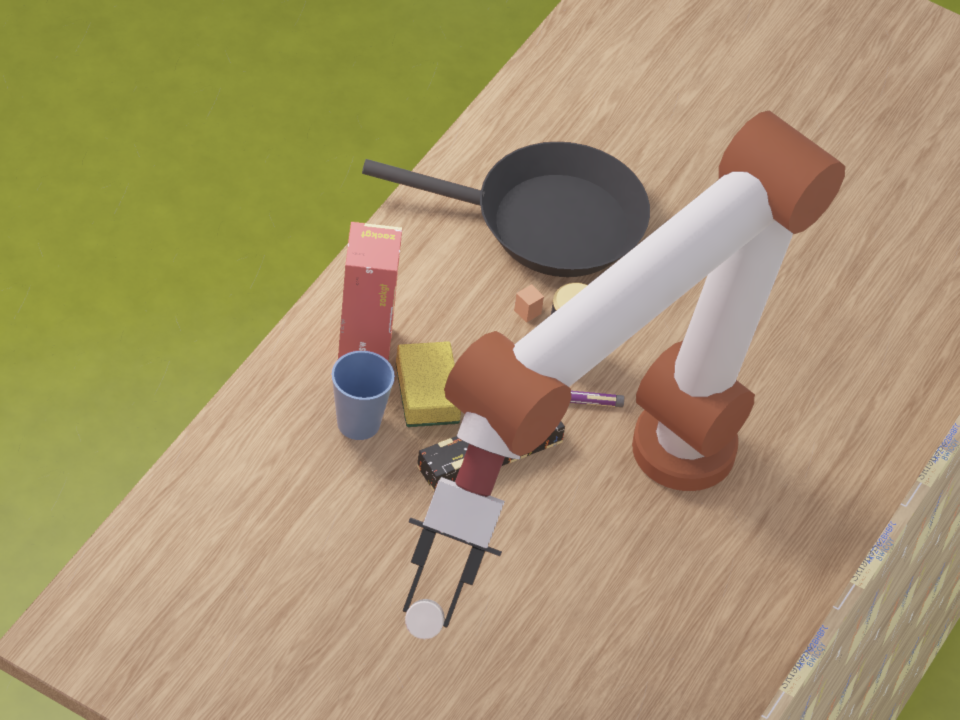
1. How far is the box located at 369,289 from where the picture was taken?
13.1 feet
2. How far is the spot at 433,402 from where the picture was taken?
13.3 feet
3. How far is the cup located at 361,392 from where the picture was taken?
13.4 feet
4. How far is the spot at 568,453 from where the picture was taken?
13.4 feet
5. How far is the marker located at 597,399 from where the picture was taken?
13.5 feet
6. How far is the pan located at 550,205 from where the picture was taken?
14.3 feet
